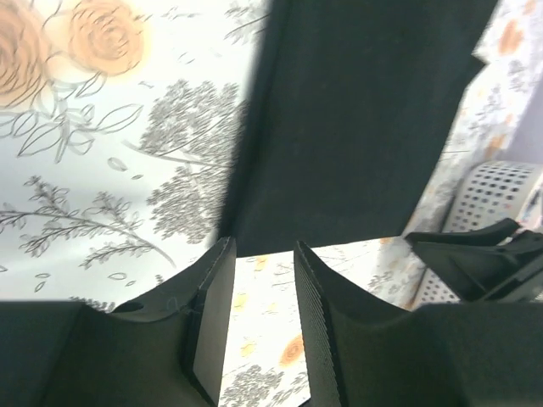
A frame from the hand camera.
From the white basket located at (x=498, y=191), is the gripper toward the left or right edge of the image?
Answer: Left.
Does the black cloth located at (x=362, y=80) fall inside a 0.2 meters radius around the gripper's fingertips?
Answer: Yes.
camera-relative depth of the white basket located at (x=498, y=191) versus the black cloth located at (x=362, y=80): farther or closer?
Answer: Farther.
